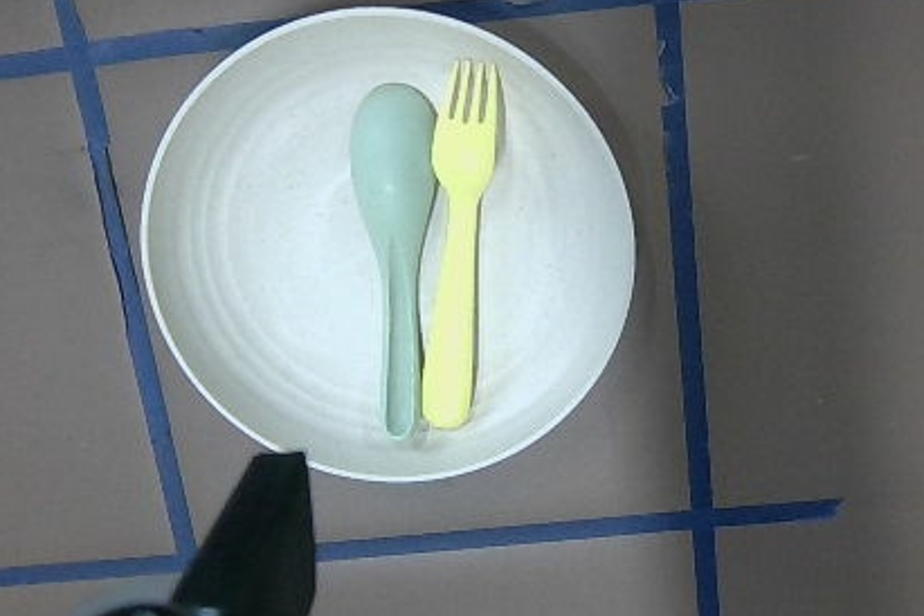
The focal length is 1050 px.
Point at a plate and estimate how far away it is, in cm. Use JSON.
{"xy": [264, 286], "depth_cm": 45.3}
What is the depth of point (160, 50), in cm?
43.0
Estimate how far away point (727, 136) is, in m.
0.434
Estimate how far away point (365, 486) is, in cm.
48.1
